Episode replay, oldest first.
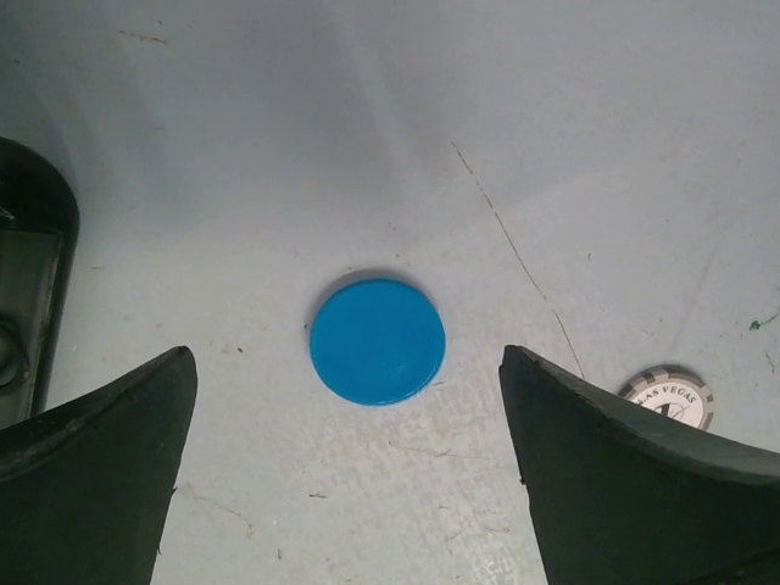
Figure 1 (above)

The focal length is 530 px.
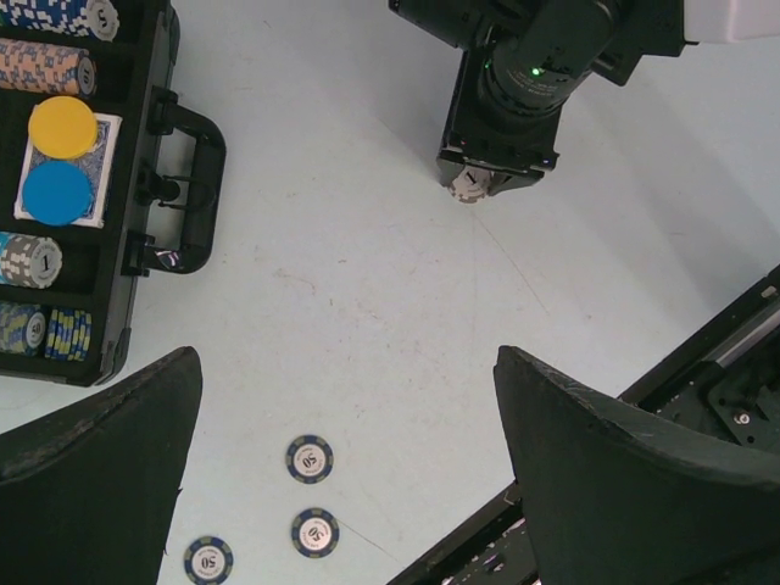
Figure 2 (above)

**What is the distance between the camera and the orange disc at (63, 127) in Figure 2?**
About 40.1 cm from the camera.

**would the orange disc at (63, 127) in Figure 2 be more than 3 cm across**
Yes

